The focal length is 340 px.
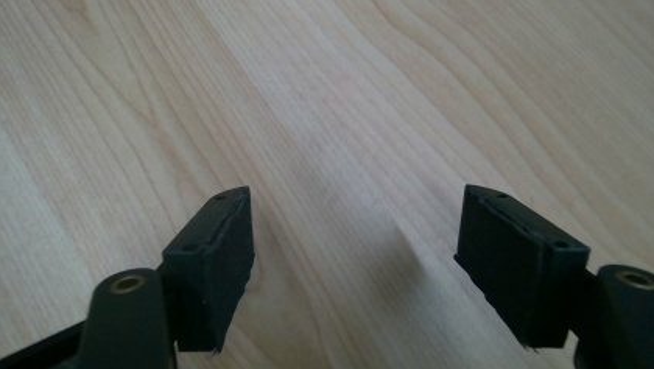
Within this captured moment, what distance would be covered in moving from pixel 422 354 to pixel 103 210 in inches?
4.41

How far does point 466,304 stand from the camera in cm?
11.8

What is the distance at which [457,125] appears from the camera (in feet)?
0.462

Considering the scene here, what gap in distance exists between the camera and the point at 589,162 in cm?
14.7

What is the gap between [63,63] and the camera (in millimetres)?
119

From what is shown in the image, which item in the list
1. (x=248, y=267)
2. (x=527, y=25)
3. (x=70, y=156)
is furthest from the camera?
(x=527, y=25)

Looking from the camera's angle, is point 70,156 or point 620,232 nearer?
point 70,156

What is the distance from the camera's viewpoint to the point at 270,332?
10.4 centimetres

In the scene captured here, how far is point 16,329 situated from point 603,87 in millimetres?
247

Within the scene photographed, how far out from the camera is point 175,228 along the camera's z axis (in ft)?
0.356

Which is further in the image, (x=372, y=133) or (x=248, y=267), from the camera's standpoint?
(x=372, y=133)

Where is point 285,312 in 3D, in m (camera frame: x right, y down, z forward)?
(-0.013, 0.040, 0.107)

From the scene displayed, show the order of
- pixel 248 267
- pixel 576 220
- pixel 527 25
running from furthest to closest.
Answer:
pixel 527 25
pixel 576 220
pixel 248 267

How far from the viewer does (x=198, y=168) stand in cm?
11.6

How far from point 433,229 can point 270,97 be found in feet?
0.259

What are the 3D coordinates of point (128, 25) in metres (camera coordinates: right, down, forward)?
(-0.076, -0.061, 0.128)

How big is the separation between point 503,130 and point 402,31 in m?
0.062

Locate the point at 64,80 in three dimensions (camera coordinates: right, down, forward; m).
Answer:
(-0.091, -0.036, 0.117)

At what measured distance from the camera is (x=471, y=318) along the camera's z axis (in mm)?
117

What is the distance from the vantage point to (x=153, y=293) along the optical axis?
0.057 meters

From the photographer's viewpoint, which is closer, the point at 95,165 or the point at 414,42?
the point at 95,165

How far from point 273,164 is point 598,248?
133 millimetres

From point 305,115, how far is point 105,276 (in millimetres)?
84
